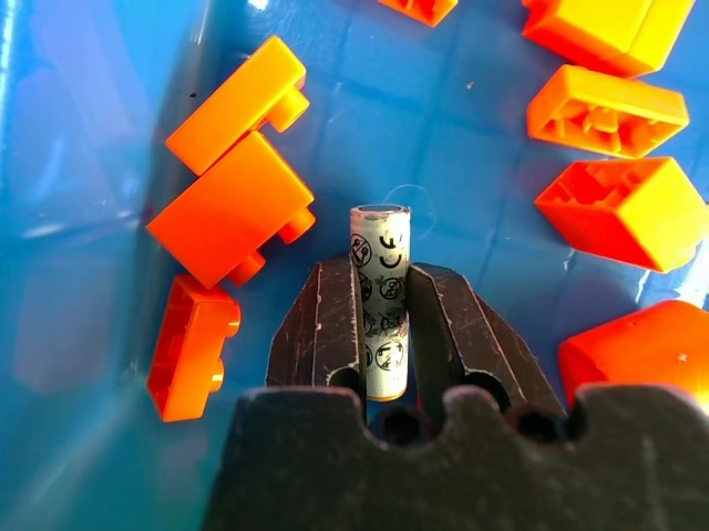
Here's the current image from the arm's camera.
Judging from the image, how far is the battery at [382, 297] from the point at [304, 222] (millimetres)? Answer in a sentence. The real-world distance between the battery at [382, 297] and the point at [304, 222] is approximately 28 mm.
What's the range from the camera to the battery at [382, 297] (millimetres)? Tell me briefly. The battery at [382, 297] is at a depth of 113 mm.
Range to the point at [520, 214] (millimetres)? Answer in a sentence. From the look of it, the point at [520, 214] is 126 mm from the camera.
Which is nearer in depth, the point at [504, 157] or the point at [150, 116]? Answer in a sentence. Between the point at [504, 157] and the point at [150, 116], the one that comes first in depth is the point at [150, 116].
Estimate the distance from the camera to the point at [304, 222]. In millimetres, please. Answer in a sentence. The point at [304, 222] appears at a camera distance of 107 mm.
What distance is the point at [254, 305] from the camera at (millimetres)? Answer in a sentence. The distance from the camera to the point at [254, 305] is 119 mm.
From where this photo was taken, how far away is the point at [435, 272] (millimetres)? Answer in a sentence. The range from the camera to the point at [435, 272] is 108 mm.
distance the point at [254, 305] and the point at [150, 116]
In millimetres, please. Answer in a sentence. The Euclidean distance from the point at [254, 305] to the point at [150, 116] measures 53 mm.
